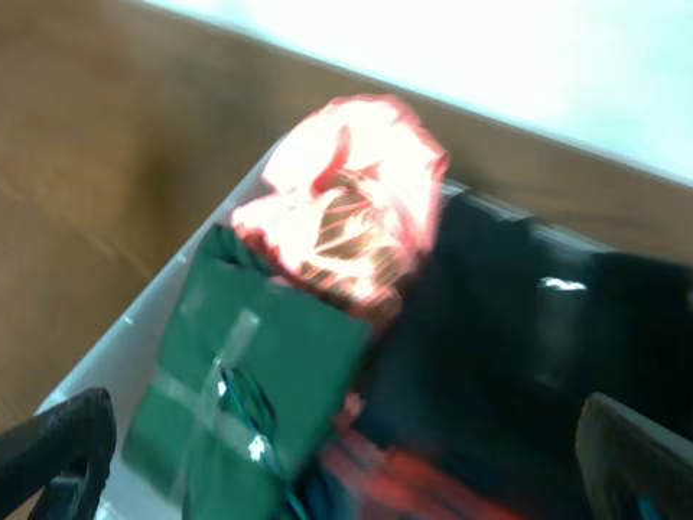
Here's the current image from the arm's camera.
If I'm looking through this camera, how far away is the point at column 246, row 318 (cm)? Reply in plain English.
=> From the look of it, the point at column 246, row 318 is 26.1 cm from the camera.
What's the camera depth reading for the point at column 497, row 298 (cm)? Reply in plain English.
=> The distance between the camera and the point at column 497, row 298 comes out to 26.8 cm.
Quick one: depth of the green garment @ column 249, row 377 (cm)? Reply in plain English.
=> In camera coordinates, the green garment @ column 249, row 377 has a depth of 25.3 cm.
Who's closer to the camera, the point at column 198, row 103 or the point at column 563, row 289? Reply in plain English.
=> Measured from the camera, the closer of the point at column 198, row 103 and the point at column 563, row 289 is the point at column 563, row 289.
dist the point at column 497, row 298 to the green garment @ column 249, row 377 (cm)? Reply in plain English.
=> The distance of the point at column 497, row 298 from the green garment @ column 249, row 377 is about 14.6 cm.
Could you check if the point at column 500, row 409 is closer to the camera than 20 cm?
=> No
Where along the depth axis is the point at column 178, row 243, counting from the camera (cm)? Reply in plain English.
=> The distance from the camera to the point at column 178, row 243 is 48.4 cm.
